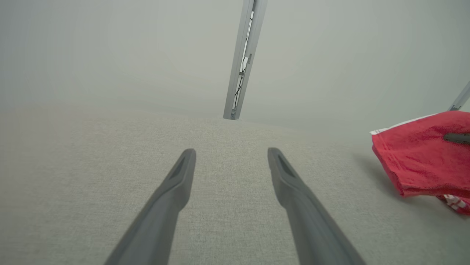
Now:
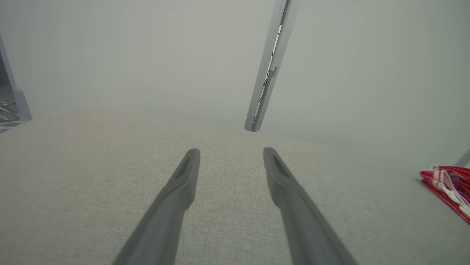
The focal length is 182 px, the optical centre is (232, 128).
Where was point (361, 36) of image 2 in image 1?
[332, 21]
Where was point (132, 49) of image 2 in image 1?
[98, 39]
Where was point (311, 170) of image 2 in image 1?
[284, 152]
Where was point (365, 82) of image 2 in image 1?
[338, 67]
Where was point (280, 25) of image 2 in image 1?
[252, 12]
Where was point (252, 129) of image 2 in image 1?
[232, 117]
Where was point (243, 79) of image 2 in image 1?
[219, 67]
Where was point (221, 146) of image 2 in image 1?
[195, 134]
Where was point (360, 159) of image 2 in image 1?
[332, 139]
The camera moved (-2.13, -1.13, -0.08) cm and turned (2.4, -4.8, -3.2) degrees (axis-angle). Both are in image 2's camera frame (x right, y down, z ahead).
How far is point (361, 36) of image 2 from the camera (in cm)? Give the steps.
Match in image 1: (332, 21)
Lens distortion: too large to triangulate
Estimated depth: about 56.2 cm
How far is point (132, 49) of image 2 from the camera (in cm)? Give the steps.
Match in image 1: (98, 39)
Lens distortion: small
Corrected for the turn = (98, 39) rotated by (-2.4, 4.8, 3.2) degrees = (127, 46)
Shift in x = 127 - 132 = -5 px, too small to triangulate
Estimated depth: about 58.3 cm
